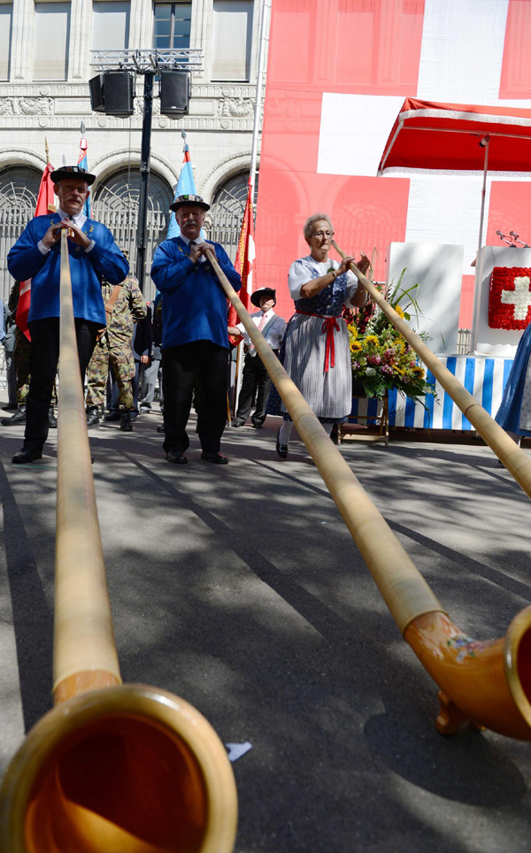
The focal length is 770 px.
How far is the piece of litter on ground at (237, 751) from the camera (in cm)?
175.1
